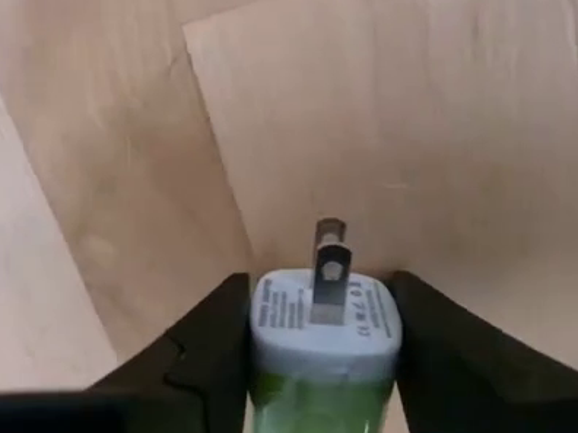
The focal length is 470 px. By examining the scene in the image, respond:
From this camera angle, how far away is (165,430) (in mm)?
47

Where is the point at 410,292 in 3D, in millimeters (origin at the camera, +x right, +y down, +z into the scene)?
(24, 15, 93)

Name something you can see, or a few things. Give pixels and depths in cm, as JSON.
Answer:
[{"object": "green charger", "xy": [321, 369], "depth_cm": 7.9}]

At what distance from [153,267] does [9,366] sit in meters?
0.06

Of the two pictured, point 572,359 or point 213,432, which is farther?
point 572,359

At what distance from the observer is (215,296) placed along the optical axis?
9.1cm

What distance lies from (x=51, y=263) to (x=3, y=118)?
0.04m

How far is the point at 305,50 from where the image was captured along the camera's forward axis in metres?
0.10

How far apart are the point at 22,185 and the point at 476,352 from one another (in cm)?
11.1

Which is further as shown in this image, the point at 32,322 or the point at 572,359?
the point at 32,322

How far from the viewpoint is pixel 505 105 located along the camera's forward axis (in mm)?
94

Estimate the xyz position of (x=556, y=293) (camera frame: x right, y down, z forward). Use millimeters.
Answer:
(59, 17, 105)

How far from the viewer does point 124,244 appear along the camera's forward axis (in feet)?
0.39

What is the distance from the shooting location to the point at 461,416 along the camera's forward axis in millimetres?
69

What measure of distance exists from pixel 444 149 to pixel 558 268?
3.6 cm

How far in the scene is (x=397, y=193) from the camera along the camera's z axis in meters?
0.10

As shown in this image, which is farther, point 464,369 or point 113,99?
point 113,99

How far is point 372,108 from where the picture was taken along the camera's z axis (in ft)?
0.32
